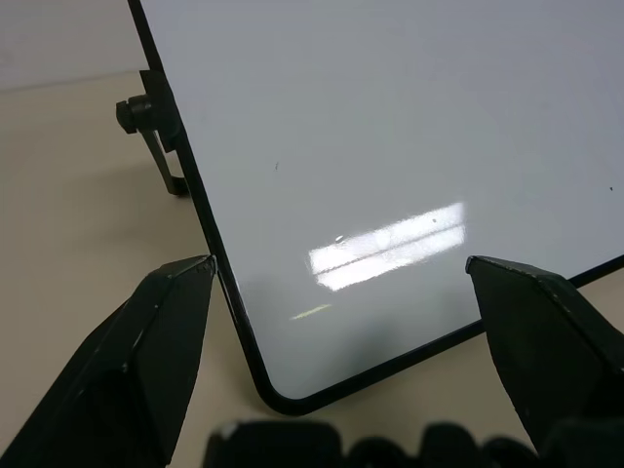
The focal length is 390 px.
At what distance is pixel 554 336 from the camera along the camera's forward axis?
6.9cm

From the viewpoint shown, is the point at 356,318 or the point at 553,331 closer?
the point at 553,331

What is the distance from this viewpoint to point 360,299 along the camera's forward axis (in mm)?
136

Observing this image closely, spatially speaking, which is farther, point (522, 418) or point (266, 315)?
point (266, 315)

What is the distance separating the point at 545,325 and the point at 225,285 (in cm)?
9.4

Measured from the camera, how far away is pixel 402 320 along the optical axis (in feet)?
0.44

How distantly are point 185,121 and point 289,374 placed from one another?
0.330 feet

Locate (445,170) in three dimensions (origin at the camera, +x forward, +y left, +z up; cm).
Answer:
(15.7, -5.5, 2.7)

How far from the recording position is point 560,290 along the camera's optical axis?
0.07m

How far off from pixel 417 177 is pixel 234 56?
0.09 m

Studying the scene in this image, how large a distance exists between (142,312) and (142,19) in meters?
0.14

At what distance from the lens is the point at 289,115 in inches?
6.05

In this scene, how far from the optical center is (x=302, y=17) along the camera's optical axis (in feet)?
0.55

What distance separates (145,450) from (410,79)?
0.16 m

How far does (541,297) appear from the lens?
0.239 ft

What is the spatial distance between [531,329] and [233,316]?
0.292ft

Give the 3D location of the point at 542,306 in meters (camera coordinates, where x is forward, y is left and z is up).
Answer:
(0.073, -0.044, -0.013)

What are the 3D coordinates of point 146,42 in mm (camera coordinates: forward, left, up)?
(153, 66, 79)

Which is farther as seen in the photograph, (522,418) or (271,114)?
(271,114)

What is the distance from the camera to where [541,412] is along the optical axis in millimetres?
72

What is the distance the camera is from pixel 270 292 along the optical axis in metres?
0.13
